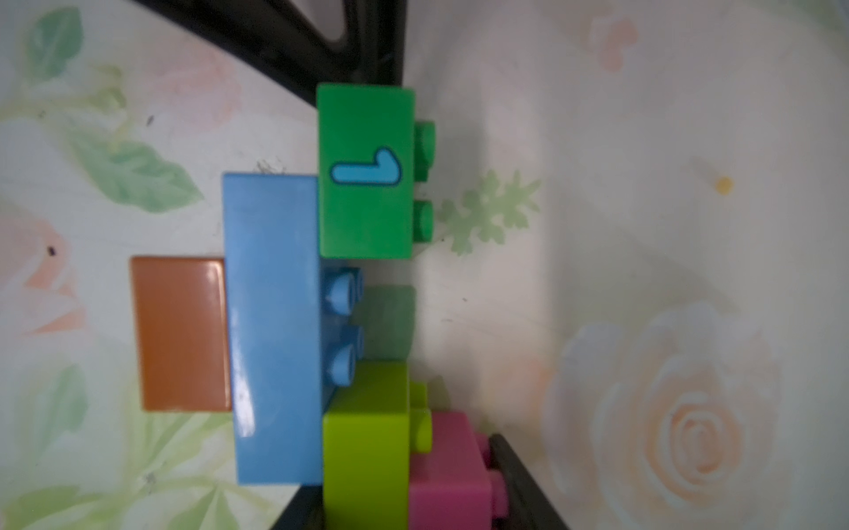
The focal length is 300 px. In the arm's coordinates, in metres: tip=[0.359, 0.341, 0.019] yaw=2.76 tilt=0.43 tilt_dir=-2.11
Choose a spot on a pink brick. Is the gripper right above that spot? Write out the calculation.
Pink brick: at (451, 472)
Spot straight below the gripper: (418, 446)
Offset right in the image ≈ 0.006 m
Offset up in the image ≈ 0.006 m, after correcting for the viewing angle (in raw pixels, the point is below the landing spot)
Image right, in the arm's axes = (cos(yaw), sin(yaw)) = (cos(2.76), sin(2.76)) = (-0.928, 0.372)
Image up, in the arm's axes = (-sin(yaw), cos(yaw)) = (-0.372, -0.928)
Move = offset right × image right + offset up × image up = 0.006 × (-0.928, 0.372) + 0.006 × (-0.372, -0.928) = (-0.008, -0.003) m
Goal = tip + move = (0.359, 0.341) + (-0.008, -0.003) = (0.351, 0.338) m
Length of the move = √((-0.008)² + (-0.003)²) = 0.009 m
Lined up (within 0.02 m)? 0.009 < 0.02, so yes
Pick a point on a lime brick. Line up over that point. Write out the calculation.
Lime brick: at (367, 436)
Spot straight below the gripper: (418, 446)
Offset right in the image ≈ -0.014 m
Offset up in the image ≈ 0.017 m
Image right, in the arm's axes = (cos(yaw), sin(yaw)) = (cos(2.76), sin(2.76)) = (-0.928, 0.372)
Image up, in the arm's axes = (-sin(yaw), cos(yaw)) = (-0.372, -0.928)
Move = offset right × image right + offset up × image up = -0.014 × (-0.928, 0.372) + 0.017 × (-0.372, -0.928) = (0.007, -0.021) m
Goal = tip + move = (0.359, 0.341) + (0.007, -0.021) = (0.366, 0.320) m
Length of the move = √(0.007² + (-0.021)²) = 0.022 m
Lined up to begin with (within 0.02 m)? 0.022 ≥ 0.02, so no
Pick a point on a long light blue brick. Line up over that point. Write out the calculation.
Long light blue brick: at (275, 322)
Spot straight below the gripper: (418, 446)
Offset right in the image ≈ -0.034 m
Offset up in the image ≈ 0.042 m
Image right, in the arm's axes = (cos(yaw), sin(yaw)) = (cos(2.76), sin(2.76)) = (-0.928, 0.372)
Image up, in the arm's axes = (-sin(yaw), cos(yaw)) = (-0.372, -0.928)
Move = offset right × image right + offset up × image up = -0.034 × (-0.928, 0.372) + 0.042 × (-0.372, -0.928) = (0.016, -0.052) m
Goal = tip + move = (0.359, 0.341) + (0.016, -0.052) = (0.375, 0.289) m
Length of the move = √(0.016² + (-0.052)²) = 0.054 m
Lined up to begin with (within 0.02 m)? 0.054 ≥ 0.02, so no
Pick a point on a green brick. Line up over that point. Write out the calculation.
Green brick: at (367, 169)
Spot straight below the gripper: (418, 446)
Offset right in the image ≈ -0.014 m
Offset up in the image ≈ 0.074 m
Image right, in the arm's axes = (cos(yaw), sin(yaw)) = (cos(2.76), sin(2.76)) = (-0.928, 0.372)
Image up, in the arm's axes = (-sin(yaw), cos(yaw)) = (-0.372, -0.928)
Move = offset right × image right + offset up × image up = -0.014 × (-0.928, 0.372) + 0.074 × (-0.372, -0.928) = (-0.015, -0.074) m
Goal = tip + move = (0.359, 0.341) + (-0.015, -0.074) = (0.344, 0.267) m
Length of the move = √((-0.015)² + (-0.074)²) = 0.076 m
Lined up to begin with (within 0.02 m)? 0.076 ≥ 0.02, so no
